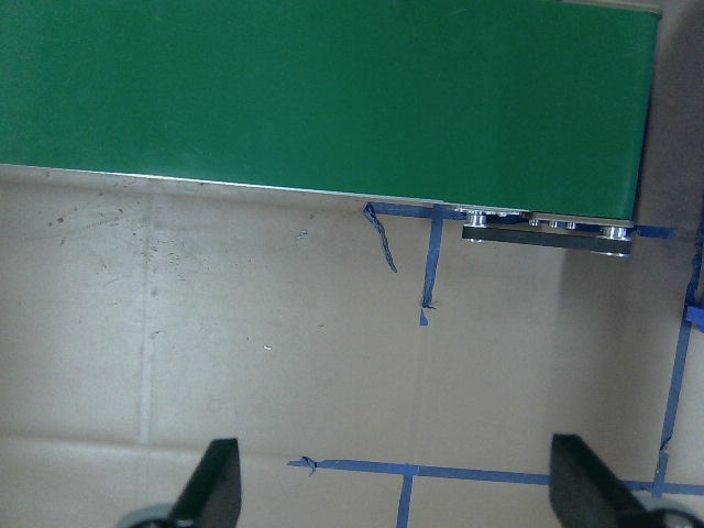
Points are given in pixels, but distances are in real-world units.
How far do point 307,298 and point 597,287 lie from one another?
261mm

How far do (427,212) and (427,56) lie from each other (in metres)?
0.133

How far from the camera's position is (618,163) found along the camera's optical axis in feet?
1.237

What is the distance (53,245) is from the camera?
44.8 centimetres

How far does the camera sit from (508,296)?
1.505ft

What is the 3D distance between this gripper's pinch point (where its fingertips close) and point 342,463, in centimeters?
34.0

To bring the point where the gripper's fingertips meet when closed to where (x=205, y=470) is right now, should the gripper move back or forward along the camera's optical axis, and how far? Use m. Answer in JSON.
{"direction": "back", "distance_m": 0.034}

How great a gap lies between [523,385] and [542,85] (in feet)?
0.855

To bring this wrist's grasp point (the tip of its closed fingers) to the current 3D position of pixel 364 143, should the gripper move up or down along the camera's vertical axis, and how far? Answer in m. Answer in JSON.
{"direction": "up", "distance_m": 0.145}

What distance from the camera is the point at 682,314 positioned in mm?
463

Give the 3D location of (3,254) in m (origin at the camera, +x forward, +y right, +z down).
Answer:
(0.449, -0.309, -0.008)

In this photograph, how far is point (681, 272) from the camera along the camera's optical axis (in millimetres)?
458

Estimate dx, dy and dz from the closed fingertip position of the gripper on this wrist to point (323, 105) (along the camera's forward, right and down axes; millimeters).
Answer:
(210, -34, -173)

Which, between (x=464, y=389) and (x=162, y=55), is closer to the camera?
(x=162, y=55)

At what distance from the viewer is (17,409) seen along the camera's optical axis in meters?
0.465

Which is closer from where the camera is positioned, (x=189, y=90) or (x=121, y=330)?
(x=189, y=90)

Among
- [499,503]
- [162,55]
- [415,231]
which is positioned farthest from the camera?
[499,503]

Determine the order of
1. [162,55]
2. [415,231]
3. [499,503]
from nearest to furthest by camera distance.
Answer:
[162,55] < [415,231] < [499,503]

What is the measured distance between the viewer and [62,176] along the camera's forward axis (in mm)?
442

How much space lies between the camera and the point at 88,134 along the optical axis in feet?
1.203

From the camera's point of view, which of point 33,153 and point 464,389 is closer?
point 33,153

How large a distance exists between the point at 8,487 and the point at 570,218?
54.9cm

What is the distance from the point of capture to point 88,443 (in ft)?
1.540

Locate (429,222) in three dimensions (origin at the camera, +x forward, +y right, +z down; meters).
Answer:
(0.451, 0.066, -0.036)

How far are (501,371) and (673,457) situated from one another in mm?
187

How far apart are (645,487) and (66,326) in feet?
1.822

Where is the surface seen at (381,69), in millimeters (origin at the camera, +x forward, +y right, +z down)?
(368, 19, -140)
